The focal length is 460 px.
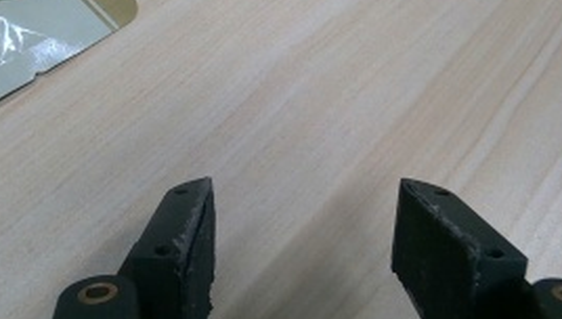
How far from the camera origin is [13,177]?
4.80 inches

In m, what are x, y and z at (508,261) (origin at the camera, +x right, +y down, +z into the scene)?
(0.033, 0.015, 0.066)

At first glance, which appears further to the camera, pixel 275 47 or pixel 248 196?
pixel 275 47

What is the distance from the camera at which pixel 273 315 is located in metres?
0.12

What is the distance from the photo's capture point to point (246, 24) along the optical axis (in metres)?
0.15

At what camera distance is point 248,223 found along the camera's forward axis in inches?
4.95

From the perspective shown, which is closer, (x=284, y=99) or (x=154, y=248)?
(x=154, y=248)

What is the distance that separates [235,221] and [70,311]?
0.07 meters

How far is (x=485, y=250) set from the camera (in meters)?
0.07

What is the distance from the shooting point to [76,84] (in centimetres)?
13.6

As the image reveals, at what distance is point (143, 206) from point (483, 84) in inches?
4.59

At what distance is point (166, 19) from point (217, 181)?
5.9 centimetres

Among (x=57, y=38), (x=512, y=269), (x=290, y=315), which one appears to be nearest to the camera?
(x=512, y=269)

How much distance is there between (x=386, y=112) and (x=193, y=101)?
2.38 inches

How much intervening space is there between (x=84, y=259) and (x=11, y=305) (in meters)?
0.02

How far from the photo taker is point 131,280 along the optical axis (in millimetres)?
66

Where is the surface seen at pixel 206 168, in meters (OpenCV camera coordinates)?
(-0.022, 0.003, 0.131)

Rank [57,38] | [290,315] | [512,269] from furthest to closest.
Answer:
[57,38] → [290,315] → [512,269]

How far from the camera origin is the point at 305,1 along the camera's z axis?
0.528 ft

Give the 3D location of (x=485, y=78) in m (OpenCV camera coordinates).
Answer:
(0.069, -0.027, 0.157)

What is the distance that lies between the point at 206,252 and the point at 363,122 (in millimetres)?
75

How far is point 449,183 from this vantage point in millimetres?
139
